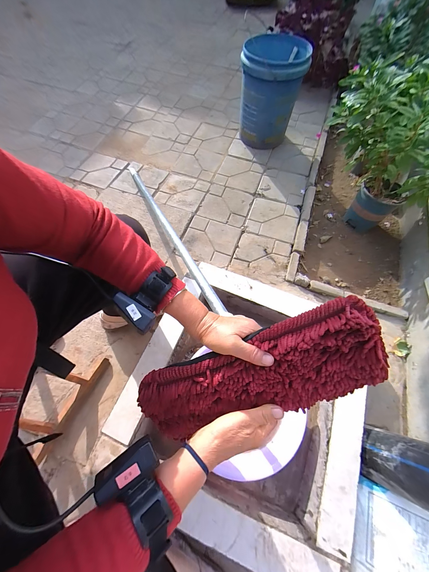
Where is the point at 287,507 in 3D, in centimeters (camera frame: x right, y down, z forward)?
(19.4, 59.0, 57.0)

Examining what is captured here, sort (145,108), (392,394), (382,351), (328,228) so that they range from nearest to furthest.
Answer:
1. (382,351)
2. (392,394)
3. (328,228)
4. (145,108)

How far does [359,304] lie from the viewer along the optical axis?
0.945 feet

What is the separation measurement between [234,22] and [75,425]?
2557 mm

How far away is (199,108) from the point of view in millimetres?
1393

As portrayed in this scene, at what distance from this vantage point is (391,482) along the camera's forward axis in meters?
0.492

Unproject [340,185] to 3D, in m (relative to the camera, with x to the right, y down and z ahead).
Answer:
(0.657, -0.527, 1.122)

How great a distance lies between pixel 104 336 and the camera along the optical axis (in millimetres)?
769

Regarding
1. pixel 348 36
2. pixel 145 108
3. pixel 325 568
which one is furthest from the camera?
pixel 348 36

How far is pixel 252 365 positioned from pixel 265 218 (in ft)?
2.736

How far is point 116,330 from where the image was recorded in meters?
0.779

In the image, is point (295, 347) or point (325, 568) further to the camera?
point (325, 568)

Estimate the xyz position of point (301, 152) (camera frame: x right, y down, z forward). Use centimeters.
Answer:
(46.8, -71.4, 115.0)

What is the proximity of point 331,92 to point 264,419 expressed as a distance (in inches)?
69.93

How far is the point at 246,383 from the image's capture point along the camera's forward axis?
31.9cm

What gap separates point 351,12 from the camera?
4.587ft

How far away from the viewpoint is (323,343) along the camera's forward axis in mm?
293

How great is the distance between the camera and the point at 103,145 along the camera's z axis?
1.279 metres

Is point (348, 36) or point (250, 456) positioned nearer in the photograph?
point (250, 456)

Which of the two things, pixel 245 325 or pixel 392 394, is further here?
pixel 392 394

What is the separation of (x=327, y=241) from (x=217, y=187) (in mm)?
594

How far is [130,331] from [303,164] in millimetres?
1155

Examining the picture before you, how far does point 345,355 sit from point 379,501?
53.4cm
